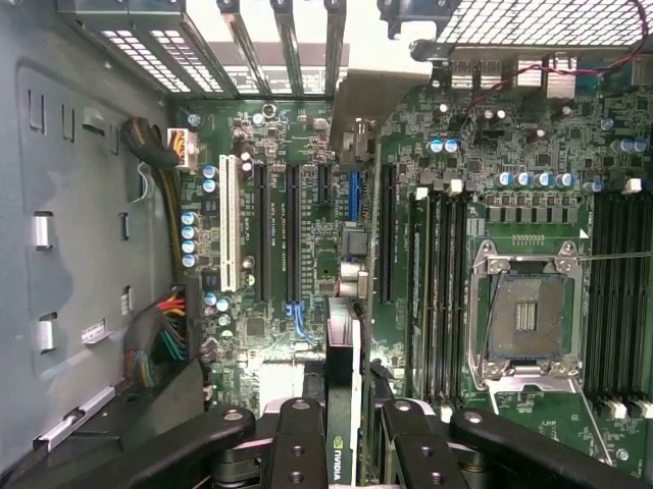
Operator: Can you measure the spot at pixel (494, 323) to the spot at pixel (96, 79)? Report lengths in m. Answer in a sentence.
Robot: From the spot at pixel (494, 323) to the spot at pixel (96, 79) it is 0.265 metres.
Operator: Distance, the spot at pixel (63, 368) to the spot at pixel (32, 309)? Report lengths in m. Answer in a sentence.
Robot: The direct distance between the spot at pixel (63, 368) and the spot at pixel (32, 309) works out to 0.031 metres.
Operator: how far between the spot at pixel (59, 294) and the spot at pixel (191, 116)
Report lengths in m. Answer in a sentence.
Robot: As the crow flies, the spot at pixel (59, 294) to the spot at pixel (191, 116) is 0.147 metres.
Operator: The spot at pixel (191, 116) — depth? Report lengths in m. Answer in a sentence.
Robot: The spot at pixel (191, 116) appears at a camera distance of 0.258 metres.
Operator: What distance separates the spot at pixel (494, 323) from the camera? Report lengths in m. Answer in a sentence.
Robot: The spot at pixel (494, 323) lies at roughly 0.268 metres from the camera.
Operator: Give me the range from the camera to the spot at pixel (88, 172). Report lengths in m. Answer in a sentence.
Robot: The spot at pixel (88, 172) appears at a camera distance of 0.174 metres.
